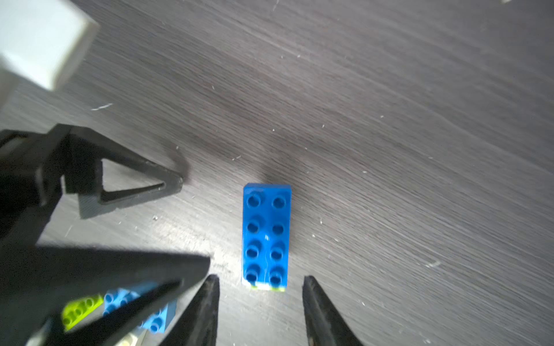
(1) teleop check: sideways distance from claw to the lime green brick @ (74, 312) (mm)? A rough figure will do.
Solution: Left: 202 millimeters
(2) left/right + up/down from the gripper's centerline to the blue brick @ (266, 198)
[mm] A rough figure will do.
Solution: Left: 8 millimeters, then up: 18 millimeters
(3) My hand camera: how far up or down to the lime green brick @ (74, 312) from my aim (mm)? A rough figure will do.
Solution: Down: 115 millimeters
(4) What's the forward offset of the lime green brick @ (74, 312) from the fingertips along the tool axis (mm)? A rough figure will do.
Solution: Around 51 millimeters
